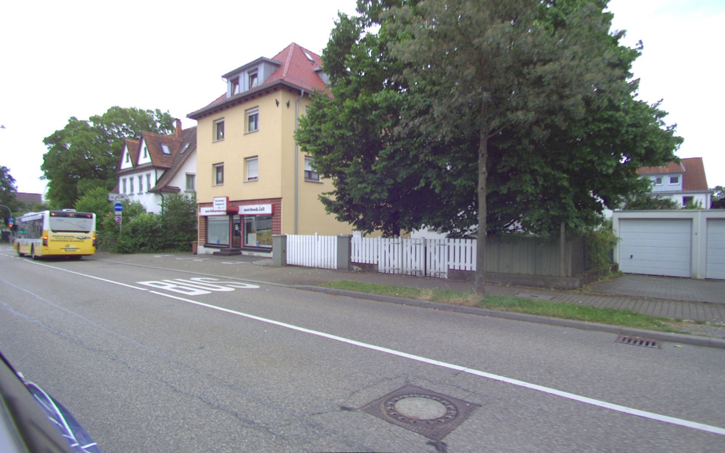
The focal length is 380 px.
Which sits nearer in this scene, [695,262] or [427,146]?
[427,146]

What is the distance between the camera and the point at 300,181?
21185mm

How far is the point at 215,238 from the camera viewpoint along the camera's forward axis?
25107 millimetres

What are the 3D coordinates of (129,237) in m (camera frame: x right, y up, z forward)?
(-16.39, -0.86, 27.14)

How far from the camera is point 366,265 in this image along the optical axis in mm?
12898

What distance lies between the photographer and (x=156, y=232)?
93.7 ft

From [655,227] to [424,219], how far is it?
1063 cm

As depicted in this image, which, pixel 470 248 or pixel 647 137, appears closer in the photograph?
pixel 647 137

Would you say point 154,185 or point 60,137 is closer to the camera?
point 154,185

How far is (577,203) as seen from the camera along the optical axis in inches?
350

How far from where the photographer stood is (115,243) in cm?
2861

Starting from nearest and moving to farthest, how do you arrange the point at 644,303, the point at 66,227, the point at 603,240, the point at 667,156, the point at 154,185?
the point at 644,303 → the point at 667,156 → the point at 603,240 → the point at 66,227 → the point at 154,185

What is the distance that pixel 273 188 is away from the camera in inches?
809

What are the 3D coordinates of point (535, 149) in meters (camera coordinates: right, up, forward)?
(4.28, 1.77, 9.04)

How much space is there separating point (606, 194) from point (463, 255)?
4614 millimetres

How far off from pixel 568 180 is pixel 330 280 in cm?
673

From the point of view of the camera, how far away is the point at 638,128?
26.1 feet

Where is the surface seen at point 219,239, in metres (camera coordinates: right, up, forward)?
(-8.99, -0.88, 24.72)

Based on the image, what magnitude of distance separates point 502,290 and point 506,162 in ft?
10.9

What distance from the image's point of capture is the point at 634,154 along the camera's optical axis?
8.71m

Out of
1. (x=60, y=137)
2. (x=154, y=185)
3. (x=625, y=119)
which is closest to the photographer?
(x=625, y=119)

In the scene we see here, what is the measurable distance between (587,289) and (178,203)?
27.9 metres

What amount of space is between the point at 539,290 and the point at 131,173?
3517 cm
